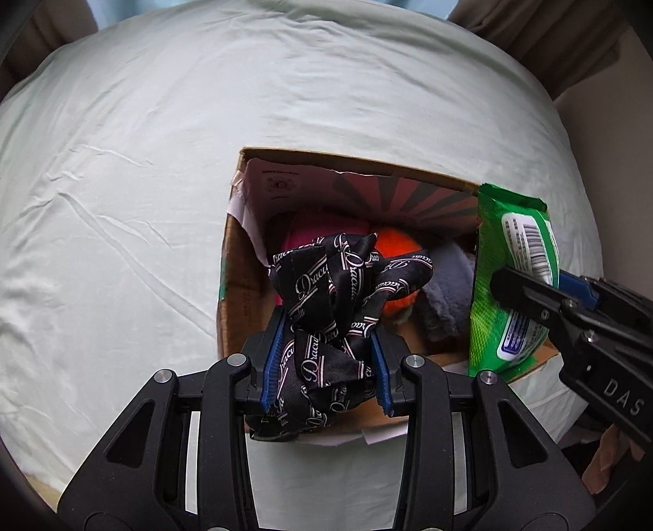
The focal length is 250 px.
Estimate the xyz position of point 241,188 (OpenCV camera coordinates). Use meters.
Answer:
(-0.050, -0.039, 0.141)

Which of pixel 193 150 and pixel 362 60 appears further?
pixel 362 60

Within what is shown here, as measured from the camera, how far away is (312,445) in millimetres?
197

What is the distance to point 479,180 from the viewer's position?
0.317 meters

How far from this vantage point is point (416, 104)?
1.075 feet

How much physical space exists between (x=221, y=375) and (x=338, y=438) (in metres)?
0.104

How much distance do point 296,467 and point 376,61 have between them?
580 mm

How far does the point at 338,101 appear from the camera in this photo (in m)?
0.296

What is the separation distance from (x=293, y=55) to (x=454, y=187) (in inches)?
12.90

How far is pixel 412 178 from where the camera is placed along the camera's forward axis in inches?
6.80

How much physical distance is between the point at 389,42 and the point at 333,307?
0.505 m

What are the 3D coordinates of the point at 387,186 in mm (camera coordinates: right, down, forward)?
(47, -51, 183)

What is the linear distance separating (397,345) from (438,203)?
0.155 meters

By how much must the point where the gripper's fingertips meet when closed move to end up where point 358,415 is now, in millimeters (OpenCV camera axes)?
(21, 69, 5)

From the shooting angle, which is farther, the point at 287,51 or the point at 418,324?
the point at 287,51

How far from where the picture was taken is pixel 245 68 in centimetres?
28.5

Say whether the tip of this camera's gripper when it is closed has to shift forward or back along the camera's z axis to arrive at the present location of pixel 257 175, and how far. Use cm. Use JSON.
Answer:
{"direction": "forward", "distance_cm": 3.1}

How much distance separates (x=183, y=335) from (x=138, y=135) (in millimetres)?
256

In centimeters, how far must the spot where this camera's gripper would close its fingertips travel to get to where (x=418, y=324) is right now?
15.0

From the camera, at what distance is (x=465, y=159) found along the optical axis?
321 mm

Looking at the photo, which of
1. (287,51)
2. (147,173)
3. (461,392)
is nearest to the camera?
(461,392)

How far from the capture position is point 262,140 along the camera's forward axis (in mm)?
261

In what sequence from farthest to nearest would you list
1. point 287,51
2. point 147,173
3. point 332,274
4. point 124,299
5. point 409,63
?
point 409,63
point 287,51
point 147,173
point 124,299
point 332,274

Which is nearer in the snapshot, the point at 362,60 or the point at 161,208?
the point at 161,208

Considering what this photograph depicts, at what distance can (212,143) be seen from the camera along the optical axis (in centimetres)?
24.9

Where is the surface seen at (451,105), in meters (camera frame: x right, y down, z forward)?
(0.224, -0.262, 0.349)

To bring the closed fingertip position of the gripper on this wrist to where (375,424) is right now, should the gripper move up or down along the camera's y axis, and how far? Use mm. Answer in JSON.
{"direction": "down", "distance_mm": 75}
